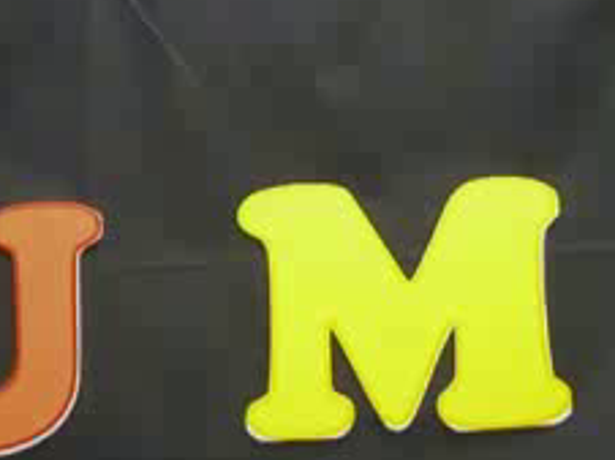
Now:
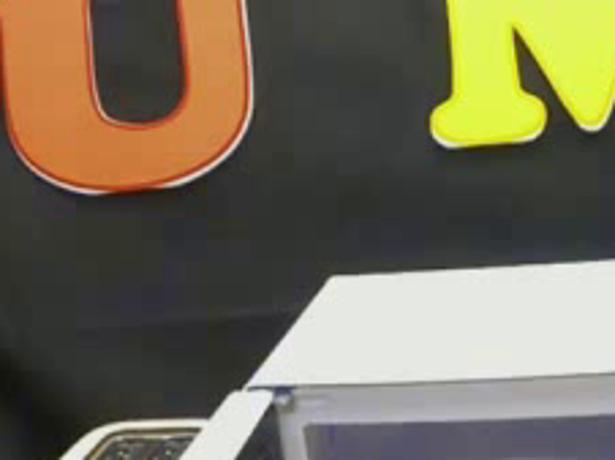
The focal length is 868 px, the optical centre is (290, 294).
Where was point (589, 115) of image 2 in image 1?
[395, 416]
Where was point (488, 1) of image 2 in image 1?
[310, 302]
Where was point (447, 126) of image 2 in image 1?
[261, 421]
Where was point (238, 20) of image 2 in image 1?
[71, 302]
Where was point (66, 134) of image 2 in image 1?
out of view
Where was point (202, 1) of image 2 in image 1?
[39, 279]
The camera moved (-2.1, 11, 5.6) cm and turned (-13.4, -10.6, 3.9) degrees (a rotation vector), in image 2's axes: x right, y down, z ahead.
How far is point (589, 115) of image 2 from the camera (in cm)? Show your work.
Same point in image 1: (395, 416)
Lens distortion: too large to triangulate
Estimated depth ≈ 76.4 cm
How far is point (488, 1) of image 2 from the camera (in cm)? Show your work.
Same point in image 1: (310, 302)
Lens distortion: too large to triangulate
Estimated depth ≈ 75.7 cm
